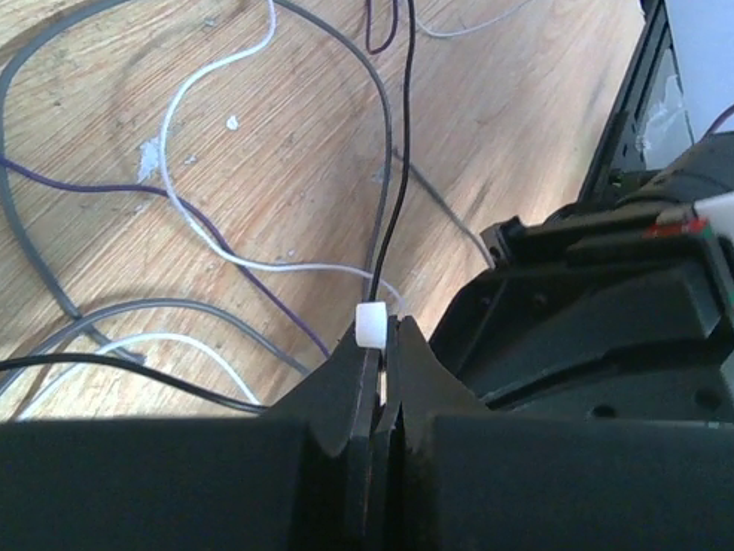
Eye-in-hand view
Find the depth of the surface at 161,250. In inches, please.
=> Depth: 7.4 inches.
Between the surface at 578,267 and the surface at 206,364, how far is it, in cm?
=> Around 13.2 centimeters.
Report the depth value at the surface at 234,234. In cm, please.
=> Somewhere near 21.0 centimeters.
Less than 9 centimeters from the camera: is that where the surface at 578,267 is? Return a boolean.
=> False
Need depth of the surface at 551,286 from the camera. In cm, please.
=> Close to 20.1 centimeters.
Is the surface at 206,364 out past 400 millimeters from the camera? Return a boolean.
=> False
